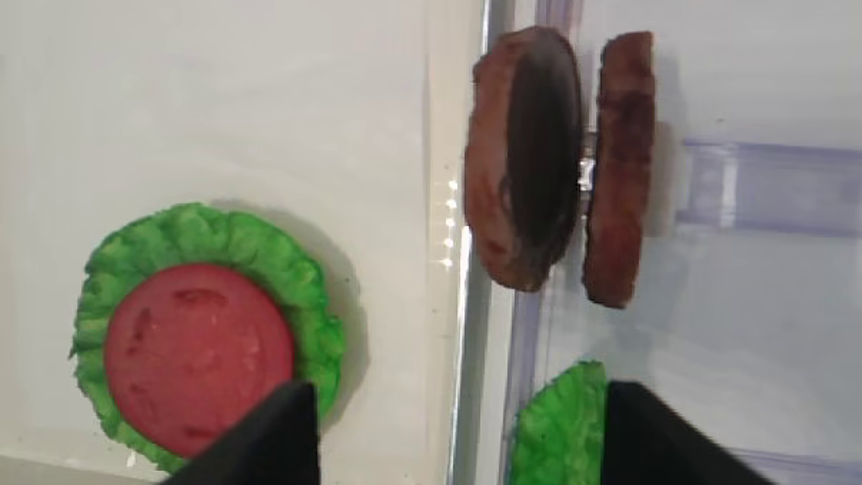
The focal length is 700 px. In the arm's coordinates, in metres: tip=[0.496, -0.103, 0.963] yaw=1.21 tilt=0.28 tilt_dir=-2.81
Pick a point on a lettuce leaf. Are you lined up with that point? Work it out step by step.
Lettuce leaf: pixel (558, 455)
Going straight down, the gripper lands at: (519, 302)
Error right in the picture ≈ 0.013 m
Error up in the picture ≈ -0.072 m
Picture right, in the arm's axes = (cos(yaw), sin(yaw)) = (cos(1.21), sin(1.21)) = (0.353, 0.936)
Picture up, in the arm's axes = (-sin(yaw), cos(yaw)) = (-0.936, 0.353)
Move = error right · picture right + error up · picture up = 0.013 · (0.353, 0.936) + (-0.072) · (-0.936, 0.353) = (0.072, -0.013) m
Target = tip + move = (0.496, -0.103) + (0.072, -0.013) = (0.568, -0.116) m
Distance to move = √(0.072² + (-0.013)²) = 0.073 m
Lined up (within 0.02 m)? 0.073 ≥ 0.02, so no
